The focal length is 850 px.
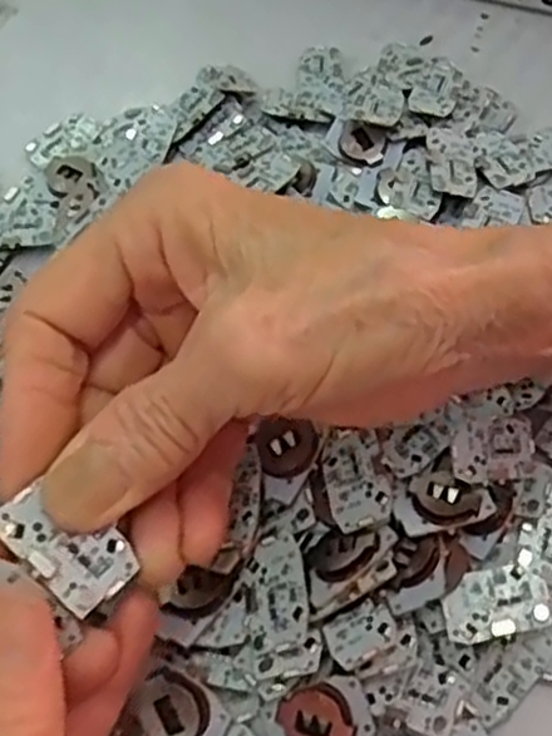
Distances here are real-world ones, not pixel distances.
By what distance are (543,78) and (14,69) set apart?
0.764ft

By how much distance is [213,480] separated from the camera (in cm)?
22.3

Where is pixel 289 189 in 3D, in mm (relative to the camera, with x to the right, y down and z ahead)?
(5, -66, 310)

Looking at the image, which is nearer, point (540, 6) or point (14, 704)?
point (14, 704)

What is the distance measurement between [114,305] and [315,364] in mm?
53

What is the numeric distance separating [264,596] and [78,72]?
0.251 m

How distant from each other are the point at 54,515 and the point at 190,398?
0.039 metres

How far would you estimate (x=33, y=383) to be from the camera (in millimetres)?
202

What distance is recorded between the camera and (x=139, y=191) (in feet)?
0.658

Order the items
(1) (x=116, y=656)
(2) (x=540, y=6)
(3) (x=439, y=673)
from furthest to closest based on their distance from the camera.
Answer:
1. (2) (x=540, y=6)
2. (3) (x=439, y=673)
3. (1) (x=116, y=656)

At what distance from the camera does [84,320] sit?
206mm

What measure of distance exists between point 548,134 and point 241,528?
0.633 ft

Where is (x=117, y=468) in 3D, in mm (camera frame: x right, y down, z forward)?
(-33, 21, 196)

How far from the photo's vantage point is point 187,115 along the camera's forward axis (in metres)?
0.341

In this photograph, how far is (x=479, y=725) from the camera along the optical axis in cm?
23.5

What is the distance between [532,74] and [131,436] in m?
0.249

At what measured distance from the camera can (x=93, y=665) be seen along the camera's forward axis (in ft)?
0.653

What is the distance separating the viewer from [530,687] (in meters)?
0.237

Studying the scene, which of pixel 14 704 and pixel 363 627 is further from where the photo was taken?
pixel 363 627

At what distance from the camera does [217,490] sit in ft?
0.728

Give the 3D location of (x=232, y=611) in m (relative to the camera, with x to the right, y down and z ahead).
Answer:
(-0.010, 0.065, 0.247)

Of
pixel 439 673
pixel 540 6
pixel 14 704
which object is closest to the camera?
pixel 14 704
